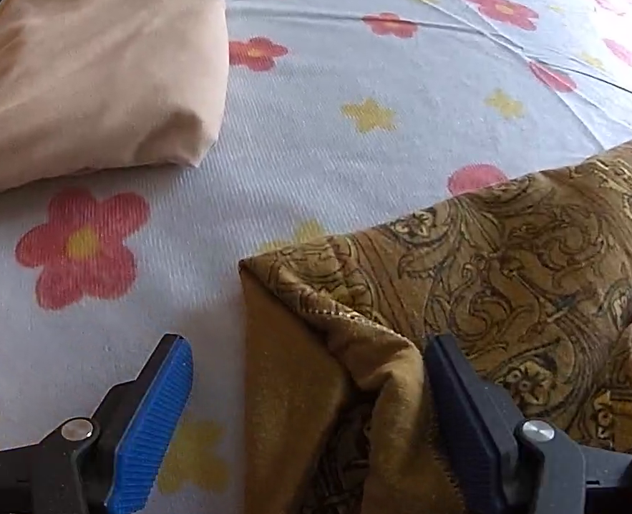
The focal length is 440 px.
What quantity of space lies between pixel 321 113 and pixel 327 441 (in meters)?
0.14

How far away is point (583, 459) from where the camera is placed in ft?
0.21

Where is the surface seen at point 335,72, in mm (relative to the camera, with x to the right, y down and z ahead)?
(10, -91, 205)

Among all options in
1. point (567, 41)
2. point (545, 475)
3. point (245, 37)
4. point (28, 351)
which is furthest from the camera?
point (567, 41)

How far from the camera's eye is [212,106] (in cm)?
15.9

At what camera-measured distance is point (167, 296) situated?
0.13m

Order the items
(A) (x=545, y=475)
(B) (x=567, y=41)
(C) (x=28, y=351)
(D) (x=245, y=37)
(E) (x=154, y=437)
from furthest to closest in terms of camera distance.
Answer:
(B) (x=567, y=41), (D) (x=245, y=37), (C) (x=28, y=351), (E) (x=154, y=437), (A) (x=545, y=475)

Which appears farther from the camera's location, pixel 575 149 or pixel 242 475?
pixel 575 149

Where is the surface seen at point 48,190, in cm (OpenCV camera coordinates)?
(-10.6, -2.5, 15.1)

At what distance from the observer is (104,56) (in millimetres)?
153

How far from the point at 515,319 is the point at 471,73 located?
0.16 meters

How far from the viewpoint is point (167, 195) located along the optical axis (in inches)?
6.10

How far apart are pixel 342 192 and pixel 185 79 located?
75 mm

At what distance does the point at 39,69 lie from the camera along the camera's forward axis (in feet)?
0.48

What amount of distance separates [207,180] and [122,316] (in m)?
0.06

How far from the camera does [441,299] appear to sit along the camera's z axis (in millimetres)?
125

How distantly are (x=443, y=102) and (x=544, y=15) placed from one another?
193 millimetres

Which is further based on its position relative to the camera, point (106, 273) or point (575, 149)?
point (575, 149)

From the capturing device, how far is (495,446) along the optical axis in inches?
2.82

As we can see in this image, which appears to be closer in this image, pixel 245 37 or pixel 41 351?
pixel 41 351

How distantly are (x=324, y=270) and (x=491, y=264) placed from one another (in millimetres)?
51

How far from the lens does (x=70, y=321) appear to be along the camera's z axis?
0.12 meters

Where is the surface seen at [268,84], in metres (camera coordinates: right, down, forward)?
(-0.022, -0.081, 0.196)
